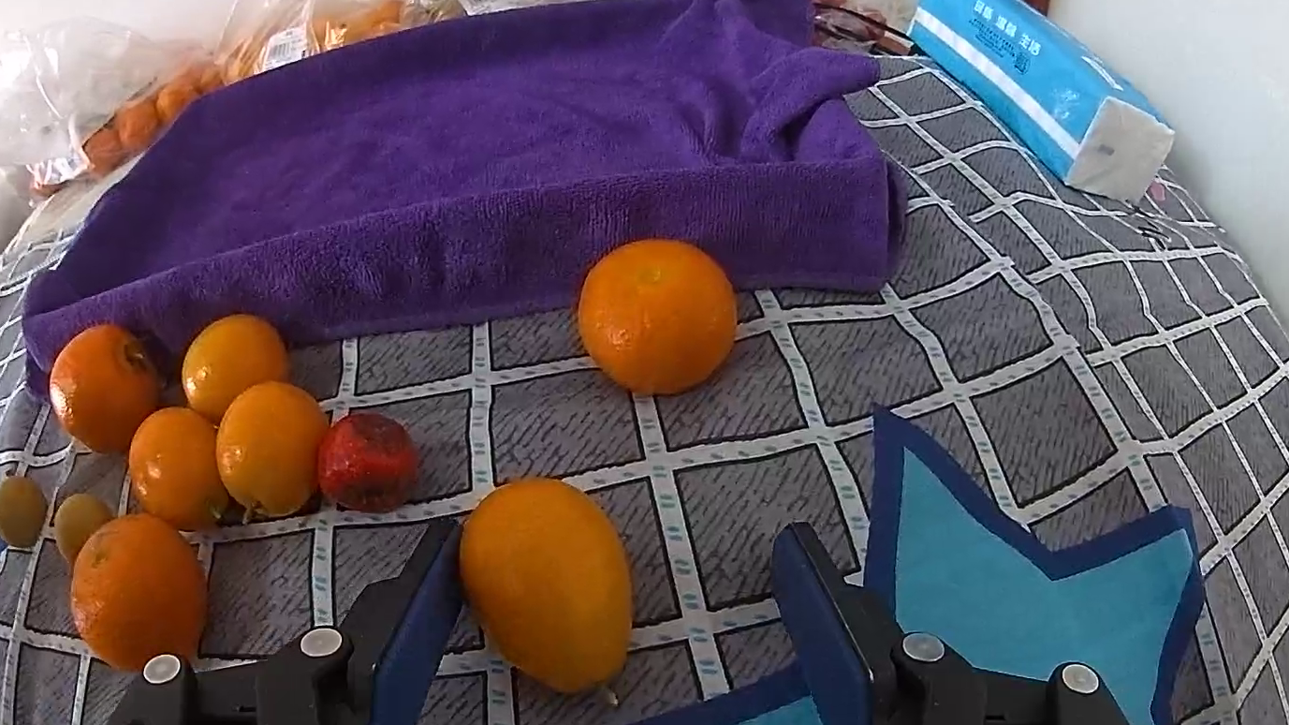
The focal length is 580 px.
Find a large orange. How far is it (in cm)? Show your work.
Position in the image: (657, 315)
Opposite edges: (577, 317), (738, 317)
Apparent span = 738 - 577 = 161 px
Actual span ~ 4.0 cm
Distance from the camera = focal length * actual span / apparent span = 580 * 4.0 / 161 = 14.4 cm
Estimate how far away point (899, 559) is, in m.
0.115
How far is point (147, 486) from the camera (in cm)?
11.2
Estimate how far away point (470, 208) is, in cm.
14.6
